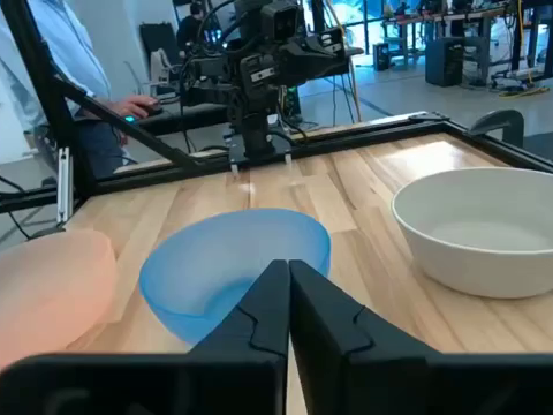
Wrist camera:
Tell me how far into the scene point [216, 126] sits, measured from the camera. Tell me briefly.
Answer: Around 114.8 centimetres.
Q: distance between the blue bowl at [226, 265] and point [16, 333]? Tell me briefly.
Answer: Around 18.9 centimetres.
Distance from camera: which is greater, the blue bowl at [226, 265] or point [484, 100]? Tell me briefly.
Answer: That would be point [484, 100].
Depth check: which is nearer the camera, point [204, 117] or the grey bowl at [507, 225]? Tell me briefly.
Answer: The grey bowl at [507, 225] is nearer.
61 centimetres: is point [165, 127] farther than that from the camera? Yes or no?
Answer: Yes
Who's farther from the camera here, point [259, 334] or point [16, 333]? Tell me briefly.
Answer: It's point [16, 333].
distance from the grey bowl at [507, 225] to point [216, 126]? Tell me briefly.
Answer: About 89.6 centimetres, straight-line.
